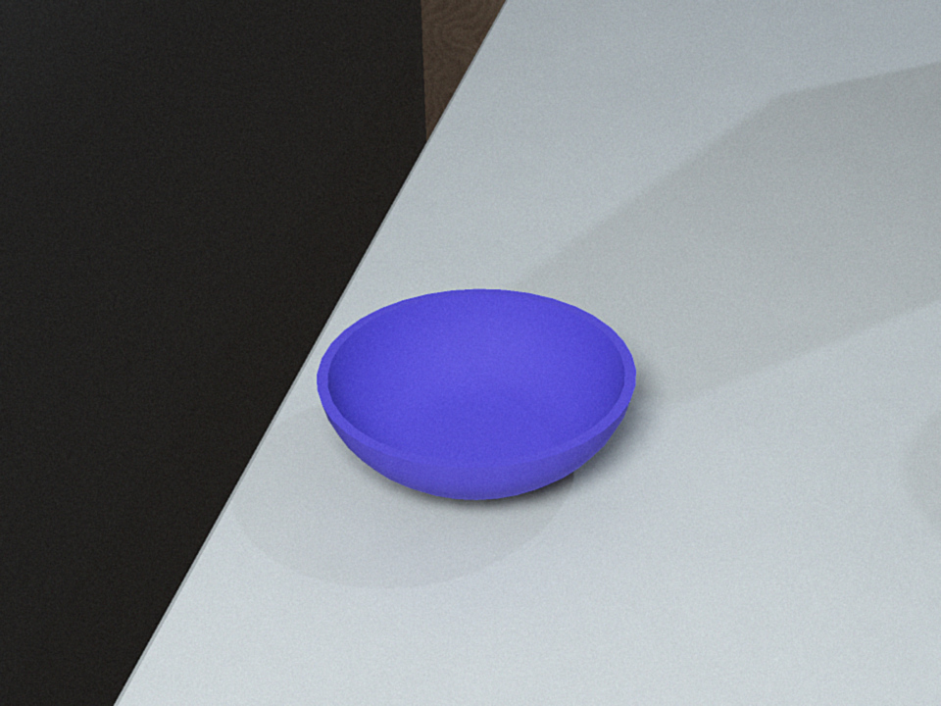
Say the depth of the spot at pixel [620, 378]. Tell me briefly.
That's 19.5 inches.

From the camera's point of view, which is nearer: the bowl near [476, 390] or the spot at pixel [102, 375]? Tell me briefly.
The bowl near [476, 390] is closer to the camera.

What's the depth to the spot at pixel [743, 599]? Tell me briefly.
Around 17.9 inches.

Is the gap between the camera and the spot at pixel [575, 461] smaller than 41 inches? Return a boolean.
true

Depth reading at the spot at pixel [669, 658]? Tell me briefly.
Roughly 17.2 inches from the viewpoint.

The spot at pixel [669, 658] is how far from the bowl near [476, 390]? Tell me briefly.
Approximately 4.6 inches.

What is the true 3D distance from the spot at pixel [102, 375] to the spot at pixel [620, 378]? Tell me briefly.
12.2 inches

